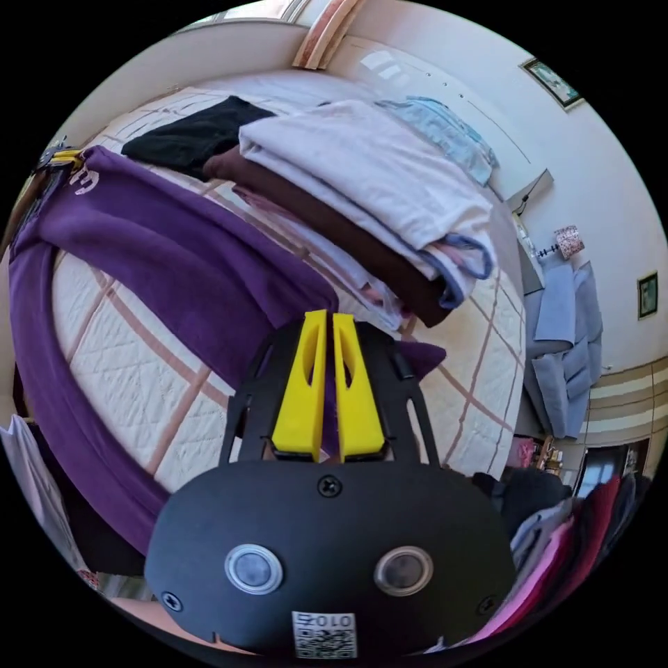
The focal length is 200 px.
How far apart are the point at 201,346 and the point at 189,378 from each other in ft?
0.116

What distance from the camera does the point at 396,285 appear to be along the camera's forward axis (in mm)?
176

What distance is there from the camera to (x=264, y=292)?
0.169 metres

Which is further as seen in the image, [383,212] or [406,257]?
[406,257]

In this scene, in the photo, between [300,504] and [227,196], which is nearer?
[300,504]

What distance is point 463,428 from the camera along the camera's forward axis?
0.906 ft

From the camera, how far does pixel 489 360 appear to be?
335mm

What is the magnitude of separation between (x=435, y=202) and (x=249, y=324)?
206 mm

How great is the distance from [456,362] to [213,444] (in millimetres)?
362

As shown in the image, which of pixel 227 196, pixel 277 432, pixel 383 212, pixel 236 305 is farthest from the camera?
pixel 227 196

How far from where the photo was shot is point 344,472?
1.91 inches

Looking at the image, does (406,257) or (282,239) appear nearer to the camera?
(406,257)

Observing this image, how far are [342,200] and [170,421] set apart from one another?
26.6 centimetres

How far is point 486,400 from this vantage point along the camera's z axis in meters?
0.311

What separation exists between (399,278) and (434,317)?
0.183ft

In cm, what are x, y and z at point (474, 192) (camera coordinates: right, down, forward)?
(16.3, -17.2, 14.8)

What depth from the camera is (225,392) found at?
0.571 feet

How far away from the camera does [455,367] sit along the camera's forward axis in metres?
0.290

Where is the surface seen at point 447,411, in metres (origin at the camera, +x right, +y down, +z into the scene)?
(0.181, 0.111, 0.269)

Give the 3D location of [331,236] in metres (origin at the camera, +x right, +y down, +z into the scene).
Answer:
(-0.001, -0.097, 0.165)

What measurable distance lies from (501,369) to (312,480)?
1.637 feet

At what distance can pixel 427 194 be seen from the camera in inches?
5.19

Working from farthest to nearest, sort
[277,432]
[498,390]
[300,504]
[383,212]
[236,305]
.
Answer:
[498,390] → [236,305] → [383,212] → [277,432] → [300,504]
